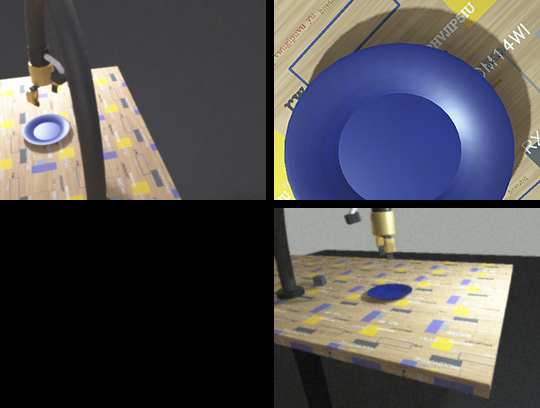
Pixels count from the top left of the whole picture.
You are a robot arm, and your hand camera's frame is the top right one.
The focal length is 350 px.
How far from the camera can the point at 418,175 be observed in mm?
240

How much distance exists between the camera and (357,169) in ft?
0.780

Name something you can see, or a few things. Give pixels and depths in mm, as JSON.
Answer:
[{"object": "plate", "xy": [399, 151], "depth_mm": 236}]

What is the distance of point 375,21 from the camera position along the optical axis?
0.727 feet

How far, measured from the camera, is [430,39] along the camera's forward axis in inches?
8.86

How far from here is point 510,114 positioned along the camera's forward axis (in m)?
0.237

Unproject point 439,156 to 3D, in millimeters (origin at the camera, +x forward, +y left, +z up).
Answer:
(238, -22, -38)

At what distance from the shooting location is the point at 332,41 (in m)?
0.223

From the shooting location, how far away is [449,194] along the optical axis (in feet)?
0.793

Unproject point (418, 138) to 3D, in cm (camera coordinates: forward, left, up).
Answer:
(23.5, -0.8, -2.6)

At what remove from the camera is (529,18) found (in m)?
0.224
